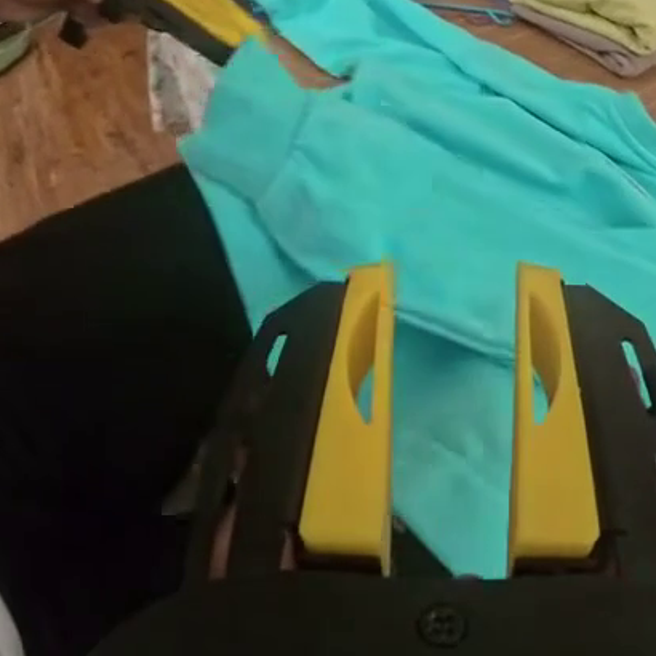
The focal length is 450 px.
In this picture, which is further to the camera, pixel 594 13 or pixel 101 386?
pixel 594 13

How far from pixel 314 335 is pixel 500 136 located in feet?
1.12

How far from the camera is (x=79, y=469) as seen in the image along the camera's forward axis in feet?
0.67

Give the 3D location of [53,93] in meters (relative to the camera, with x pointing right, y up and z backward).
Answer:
(-1.135, 0.854, -1.493)

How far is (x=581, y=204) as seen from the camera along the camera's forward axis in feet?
1.05

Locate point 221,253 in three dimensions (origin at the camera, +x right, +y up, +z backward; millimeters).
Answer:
(-66, 44, -275)

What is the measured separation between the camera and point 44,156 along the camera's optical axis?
4.260ft

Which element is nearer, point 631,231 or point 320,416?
point 320,416

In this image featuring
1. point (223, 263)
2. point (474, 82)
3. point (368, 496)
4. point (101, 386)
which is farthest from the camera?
point (474, 82)

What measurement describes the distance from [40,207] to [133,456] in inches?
50.07

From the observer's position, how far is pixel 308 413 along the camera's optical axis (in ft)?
0.27

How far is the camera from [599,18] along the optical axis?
427 mm

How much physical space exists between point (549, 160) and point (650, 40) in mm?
295

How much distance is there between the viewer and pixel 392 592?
5.2cm

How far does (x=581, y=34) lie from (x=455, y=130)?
325mm

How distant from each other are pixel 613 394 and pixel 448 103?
387 mm

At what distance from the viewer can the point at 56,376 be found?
208mm

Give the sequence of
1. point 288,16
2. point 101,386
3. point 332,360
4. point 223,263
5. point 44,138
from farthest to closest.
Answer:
point 44,138 > point 288,16 > point 223,263 > point 101,386 > point 332,360

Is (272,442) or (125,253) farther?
(125,253)

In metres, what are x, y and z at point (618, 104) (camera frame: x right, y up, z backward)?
(0.268, 0.210, -0.330)

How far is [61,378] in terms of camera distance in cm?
21.0

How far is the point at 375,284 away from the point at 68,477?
0.605 feet

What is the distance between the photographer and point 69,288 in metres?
0.23
